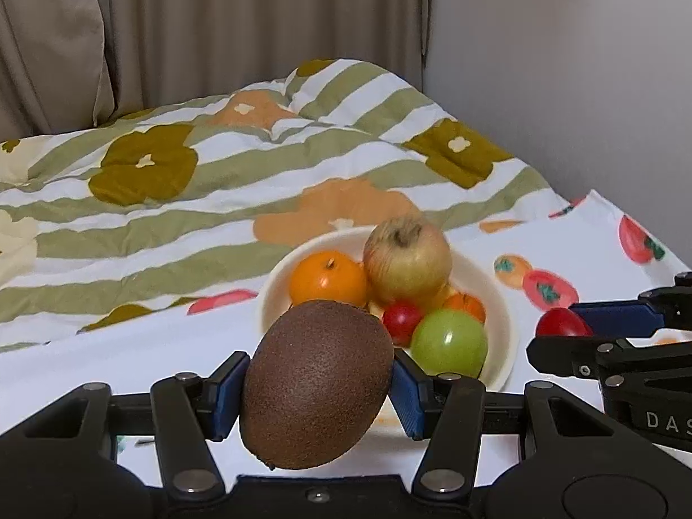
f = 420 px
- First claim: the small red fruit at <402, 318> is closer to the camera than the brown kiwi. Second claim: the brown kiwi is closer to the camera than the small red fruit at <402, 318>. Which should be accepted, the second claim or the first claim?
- the second claim
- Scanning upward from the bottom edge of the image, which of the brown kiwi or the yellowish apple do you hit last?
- the yellowish apple
